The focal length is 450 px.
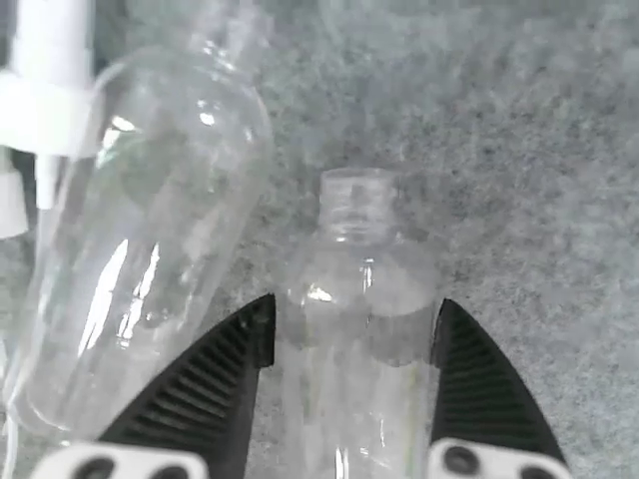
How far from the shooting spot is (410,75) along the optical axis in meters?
0.126

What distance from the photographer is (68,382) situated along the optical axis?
154 mm

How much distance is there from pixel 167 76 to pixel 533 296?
13.2 centimetres

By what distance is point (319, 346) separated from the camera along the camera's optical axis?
14.3cm

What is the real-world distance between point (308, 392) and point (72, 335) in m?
0.080

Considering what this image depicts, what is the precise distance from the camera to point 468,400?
0.094m

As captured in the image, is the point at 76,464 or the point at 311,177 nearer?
the point at 76,464

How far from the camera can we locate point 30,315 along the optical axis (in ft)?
0.479

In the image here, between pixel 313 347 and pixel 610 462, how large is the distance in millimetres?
130

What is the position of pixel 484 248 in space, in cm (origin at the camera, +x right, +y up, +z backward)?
(5.0, -0.3, -14.4)

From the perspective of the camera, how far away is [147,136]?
12.9 cm

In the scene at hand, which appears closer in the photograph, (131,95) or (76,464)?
(76,464)

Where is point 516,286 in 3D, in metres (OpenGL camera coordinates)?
(0.062, -0.015, -0.149)

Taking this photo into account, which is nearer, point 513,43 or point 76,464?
point 76,464

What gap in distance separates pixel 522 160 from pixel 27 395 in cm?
18.1

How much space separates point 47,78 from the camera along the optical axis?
115 millimetres

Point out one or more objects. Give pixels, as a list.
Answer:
- clear uncapped bottle [361,268]

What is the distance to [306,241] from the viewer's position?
5.55 inches
